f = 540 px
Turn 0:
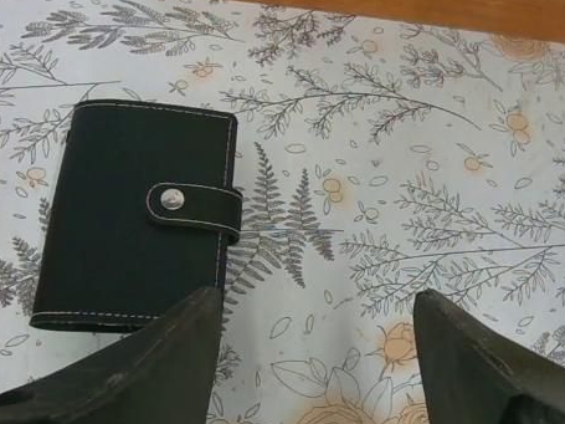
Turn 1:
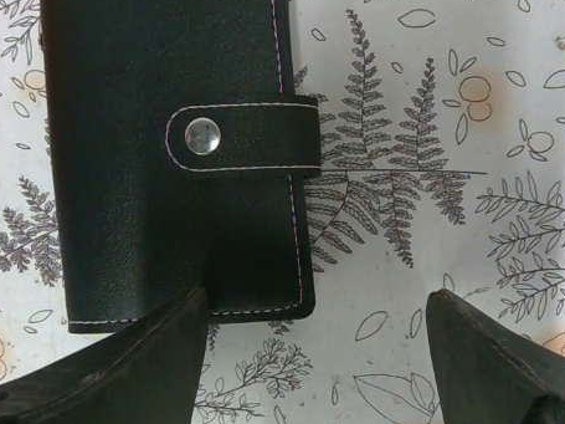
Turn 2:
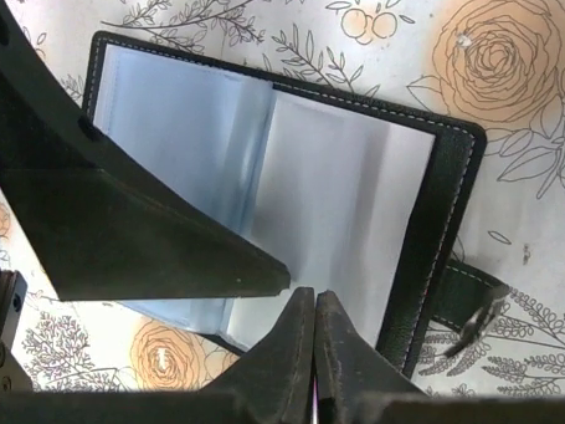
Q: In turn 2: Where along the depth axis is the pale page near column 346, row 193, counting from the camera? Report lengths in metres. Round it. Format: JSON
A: {"answer_m": 0.18}
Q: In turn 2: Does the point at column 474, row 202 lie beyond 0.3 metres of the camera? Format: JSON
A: {"answer": false}
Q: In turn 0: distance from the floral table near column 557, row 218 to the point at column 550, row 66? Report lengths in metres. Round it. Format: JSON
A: {"answer_m": 0.10}
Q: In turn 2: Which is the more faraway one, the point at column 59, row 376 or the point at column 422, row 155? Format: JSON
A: {"answer": "point at column 59, row 376"}
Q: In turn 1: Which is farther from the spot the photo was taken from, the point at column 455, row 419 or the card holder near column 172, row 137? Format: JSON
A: {"answer": "card holder near column 172, row 137"}
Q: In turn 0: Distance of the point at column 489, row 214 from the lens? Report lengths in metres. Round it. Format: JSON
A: {"answer_m": 0.27}
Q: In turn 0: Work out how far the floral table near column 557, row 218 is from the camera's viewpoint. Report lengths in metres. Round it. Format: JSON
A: {"answer_m": 0.27}
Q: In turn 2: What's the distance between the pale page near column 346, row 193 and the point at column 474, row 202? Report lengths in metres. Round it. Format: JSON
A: {"answer_m": 0.04}
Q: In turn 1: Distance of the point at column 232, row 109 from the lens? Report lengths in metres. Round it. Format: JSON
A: {"answer_m": 0.14}
